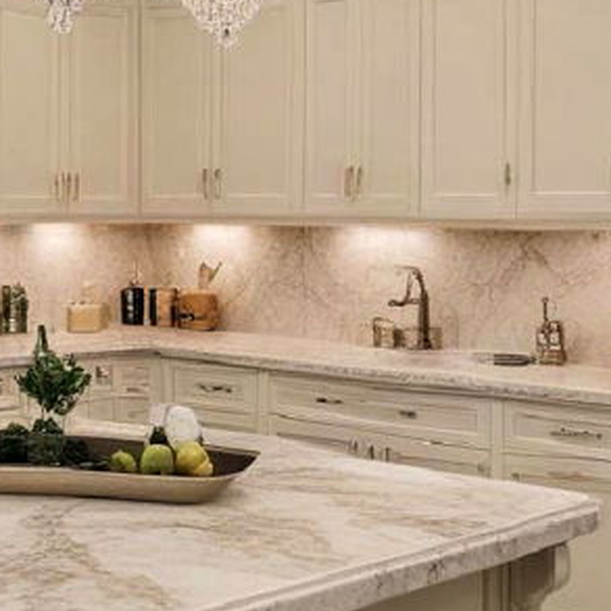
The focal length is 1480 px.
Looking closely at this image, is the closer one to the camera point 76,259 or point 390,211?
point 390,211

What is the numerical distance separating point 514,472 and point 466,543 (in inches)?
93.1

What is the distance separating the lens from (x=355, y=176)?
19.8ft

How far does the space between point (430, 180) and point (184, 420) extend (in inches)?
109

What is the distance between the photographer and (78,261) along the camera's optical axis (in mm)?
7004

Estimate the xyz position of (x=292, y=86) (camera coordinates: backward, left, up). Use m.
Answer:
(-6.22, 0.06, 0.90)

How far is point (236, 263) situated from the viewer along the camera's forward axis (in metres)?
6.99

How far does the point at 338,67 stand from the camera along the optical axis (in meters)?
6.06

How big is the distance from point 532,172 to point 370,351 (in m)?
1.03

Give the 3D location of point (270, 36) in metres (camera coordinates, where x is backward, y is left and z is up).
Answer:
(-6.30, 0.15, 1.12)

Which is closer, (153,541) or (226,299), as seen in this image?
(153,541)

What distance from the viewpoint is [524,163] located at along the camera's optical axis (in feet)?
18.2

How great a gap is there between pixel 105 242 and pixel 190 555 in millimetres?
4566

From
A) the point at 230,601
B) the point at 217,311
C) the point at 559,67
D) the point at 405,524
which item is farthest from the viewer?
the point at 217,311

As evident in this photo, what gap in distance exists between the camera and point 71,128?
6.57 metres

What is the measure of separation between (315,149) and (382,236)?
0.51 metres

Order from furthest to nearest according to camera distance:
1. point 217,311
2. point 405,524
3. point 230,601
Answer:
point 217,311
point 405,524
point 230,601

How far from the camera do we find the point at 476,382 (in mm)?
5209

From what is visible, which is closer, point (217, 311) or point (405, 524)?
point (405, 524)

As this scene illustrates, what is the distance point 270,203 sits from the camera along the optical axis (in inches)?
249

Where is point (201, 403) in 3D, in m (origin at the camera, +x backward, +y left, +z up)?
(-6.23, 0.44, -0.41)

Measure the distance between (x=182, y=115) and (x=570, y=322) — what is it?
1990 mm

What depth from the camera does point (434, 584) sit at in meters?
2.89
